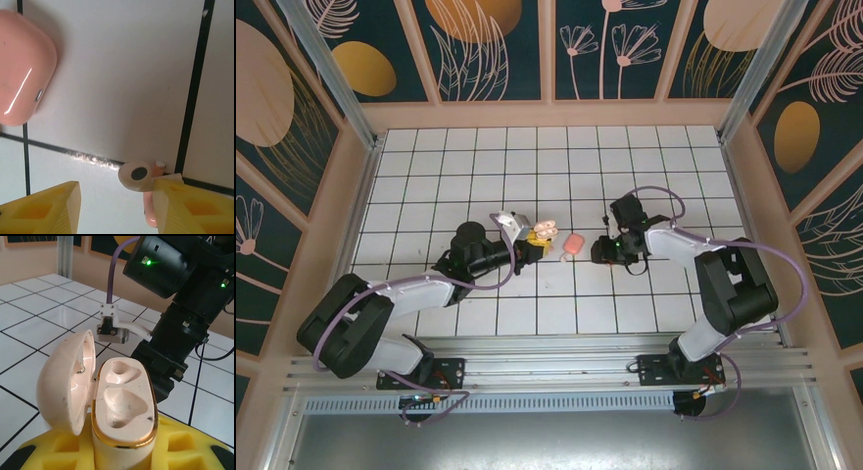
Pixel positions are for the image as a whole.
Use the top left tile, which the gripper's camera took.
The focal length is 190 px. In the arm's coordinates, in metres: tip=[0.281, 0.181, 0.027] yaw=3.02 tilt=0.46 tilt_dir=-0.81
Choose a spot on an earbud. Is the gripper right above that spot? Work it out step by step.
Earbud: pixel (138, 173)
Going straight down, the gripper lands at: (121, 182)
Error right in the image ≈ 0.008 m
Error up in the image ≈ 0.005 m
Image right, in the arm's axes = (cos(yaw), sin(yaw)) = (cos(3.02), sin(3.02)) = (-0.993, 0.121)
Image up, in the arm's axes = (-sin(yaw), cos(yaw)) = (-0.121, -0.993)
Move = error right · image right + error up · image up = 0.008 · (-0.993, 0.121) + 0.005 · (-0.121, -0.993) = (-0.009, -0.004) m
Goal = tip + move = (0.281, 0.181) + (-0.009, -0.004) = (0.272, 0.177) m
Length of the move = √((-0.009)² + (-0.004)²) = 0.010 m
Lined up (within 0.02 m)? 0.010 < 0.02, so yes
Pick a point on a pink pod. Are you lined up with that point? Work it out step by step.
Pink pod: pixel (150, 210)
Going straight down, the gripper lands at: (121, 182)
Error right in the image ≈ 0.013 m
Error up in the image ≈ -0.020 m
Image right, in the arm's axes = (cos(yaw), sin(yaw)) = (cos(3.02), sin(3.02)) = (-0.993, 0.121)
Image up, in the arm's axes = (-sin(yaw), cos(yaw)) = (-0.121, -0.993)
Move = error right · image right + error up · image up = 0.013 · (-0.993, 0.121) + (-0.020) · (-0.121, -0.993) = (-0.010, 0.021) m
Goal = tip + move = (0.281, 0.181) + (-0.010, 0.021) = (0.271, 0.202) m
Length of the move = √((-0.010)² + 0.021²) = 0.023 m
Lined up (within 0.02 m)? 0.023 ≥ 0.02, so no
